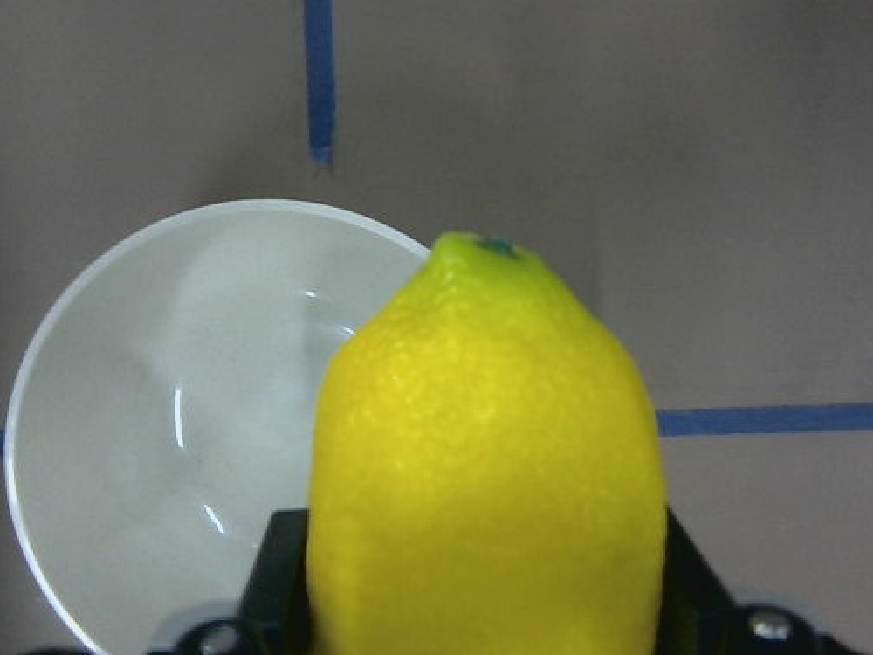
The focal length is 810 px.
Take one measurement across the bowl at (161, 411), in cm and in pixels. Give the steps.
Actual span ≈ 13.4 cm
Edge pixels: (68, 626), (276, 199)
Span in pixels = √((276 − 68)² + (626 − 199)²) = 475 px
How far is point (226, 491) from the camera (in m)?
0.286
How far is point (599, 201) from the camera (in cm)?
28.8
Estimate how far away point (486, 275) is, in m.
0.125
